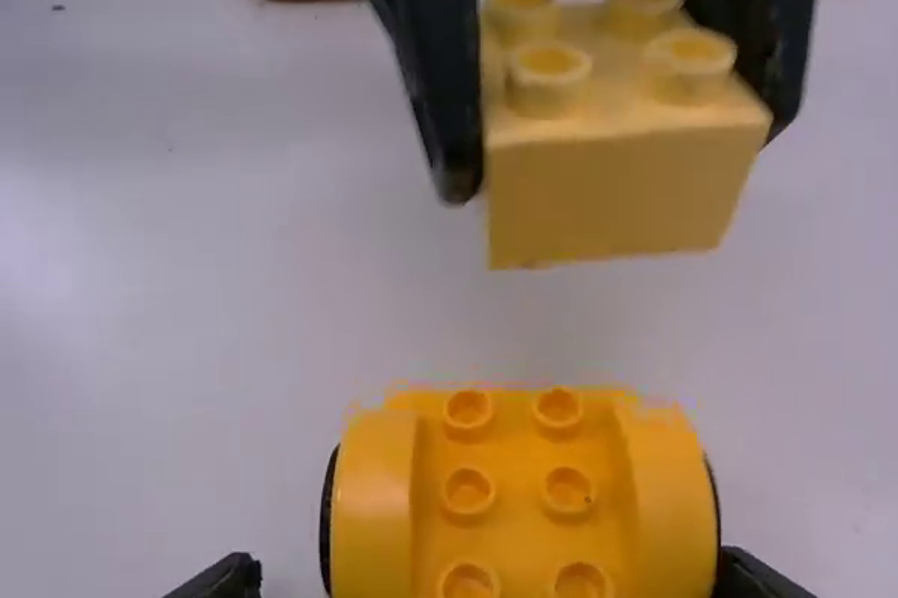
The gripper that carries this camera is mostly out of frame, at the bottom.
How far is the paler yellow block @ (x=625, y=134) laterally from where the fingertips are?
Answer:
right 1.5cm
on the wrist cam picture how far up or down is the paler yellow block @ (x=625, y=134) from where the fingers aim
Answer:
up 6.8cm
